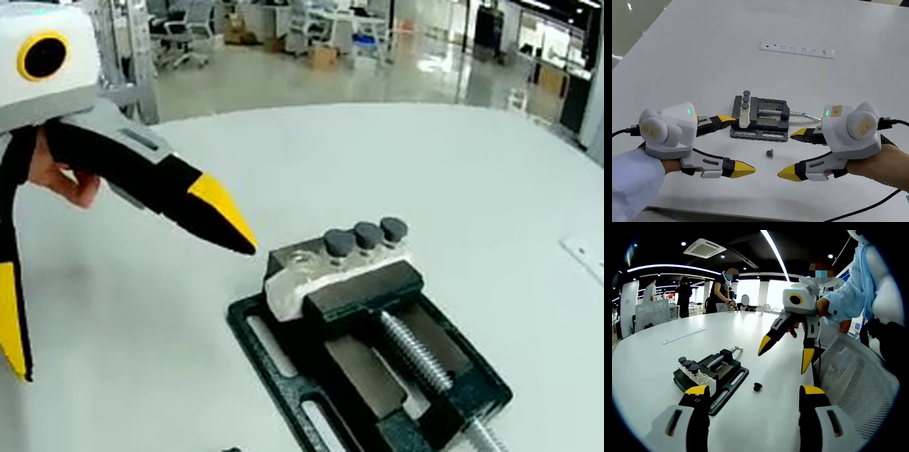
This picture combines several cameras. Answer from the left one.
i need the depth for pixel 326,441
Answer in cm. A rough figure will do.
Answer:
18 cm
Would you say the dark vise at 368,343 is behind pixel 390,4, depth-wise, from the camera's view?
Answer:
no
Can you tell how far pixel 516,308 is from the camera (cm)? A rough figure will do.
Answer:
30 cm
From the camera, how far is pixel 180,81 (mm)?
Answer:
3675 mm
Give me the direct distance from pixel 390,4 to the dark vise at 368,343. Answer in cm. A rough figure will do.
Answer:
601 cm
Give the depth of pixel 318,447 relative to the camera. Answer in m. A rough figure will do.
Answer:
0.18 m
